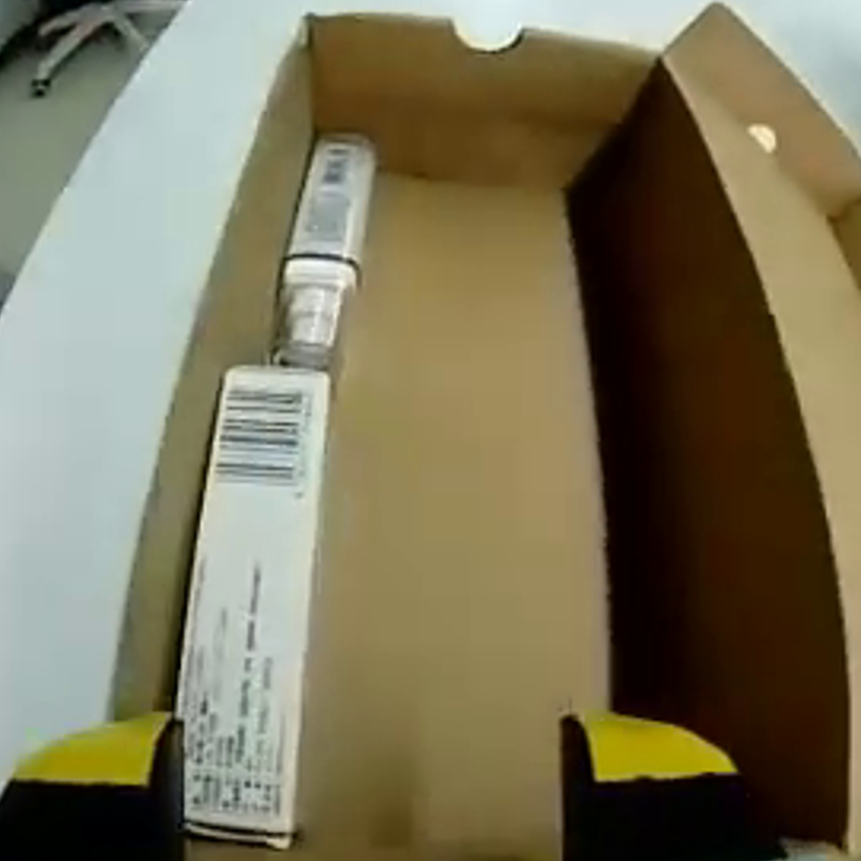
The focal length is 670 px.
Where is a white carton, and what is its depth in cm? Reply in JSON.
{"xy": [265, 465], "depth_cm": 16.3}
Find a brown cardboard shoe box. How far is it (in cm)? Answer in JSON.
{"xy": [662, 465], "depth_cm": 21.3}
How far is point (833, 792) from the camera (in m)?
0.104
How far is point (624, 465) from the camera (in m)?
0.233
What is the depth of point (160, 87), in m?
0.356
